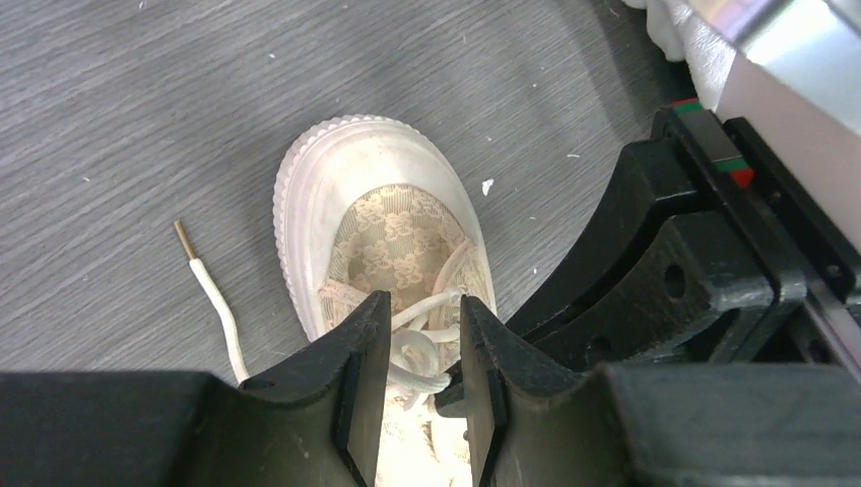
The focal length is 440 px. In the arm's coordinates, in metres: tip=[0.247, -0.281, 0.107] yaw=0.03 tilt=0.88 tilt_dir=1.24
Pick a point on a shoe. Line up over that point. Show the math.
Shoe: at (378, 230)
Spot straight below the gripper: (376, 277)
Gap right in the picture ≈ -0.001 m
Gap up in the picture ≈ 0.021 m
Picture right, in the arm's axes = (cos(yaw), sin(yaw)) = (cos(0.03), sin(0.03)) = (1.000, 0.030)
Picture up, in the arm's axes = (-sin(yaw), cos(yaw)) = (-0.030, 1.000)
Move = gap right * picture right + gap up * picture up = -0.001 * (1.000, 0.030) + 0.021 * (-0.030, 1.000) = (-0.002, 0.021) m
Goal = tip + move = (0.247, -0.281) + (-0.002, 0.021) = (0.245, -0.260) m
Distance to move = sqrt((-0.002)^2 + 0.021^2) = 0.021 m
Lined up before moving (within 0.02 m)? 0.021 >= 0.02, so no
